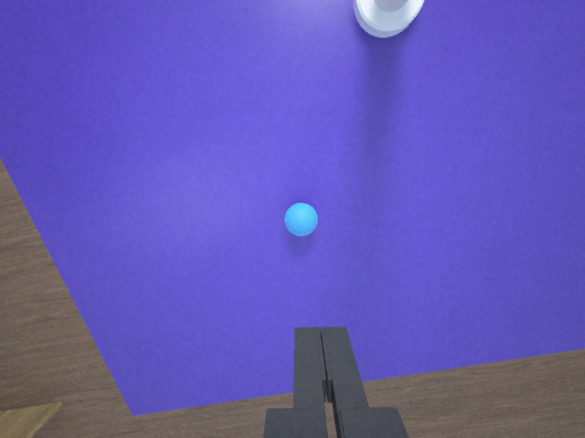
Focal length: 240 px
**Question:** How far from the camera would you say the point at (190,103) is in m? Digits only.
**Answer:** 0.371

**Question:** Can you tell how far the ball seen at (301,219) is from the camera in m? Digits only.
**Answer:** 0.357

**Question:** How far into the scene is the point at (496,379), counting from the camera in m? Digits only.
**Answer:** 1.587

